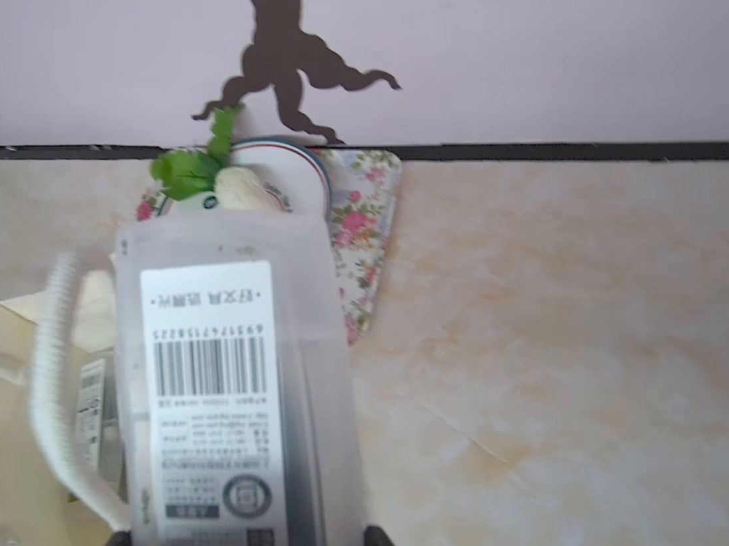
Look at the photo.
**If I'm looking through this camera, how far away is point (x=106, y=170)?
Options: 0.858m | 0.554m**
0.554m

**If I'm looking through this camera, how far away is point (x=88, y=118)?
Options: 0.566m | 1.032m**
0.566m

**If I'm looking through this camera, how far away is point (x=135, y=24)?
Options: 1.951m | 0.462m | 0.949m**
0.462m

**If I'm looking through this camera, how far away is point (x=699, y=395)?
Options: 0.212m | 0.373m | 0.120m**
0.373m

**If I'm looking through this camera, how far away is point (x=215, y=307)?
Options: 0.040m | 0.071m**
0.071m

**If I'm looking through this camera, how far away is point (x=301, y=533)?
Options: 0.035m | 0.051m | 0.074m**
0.074m

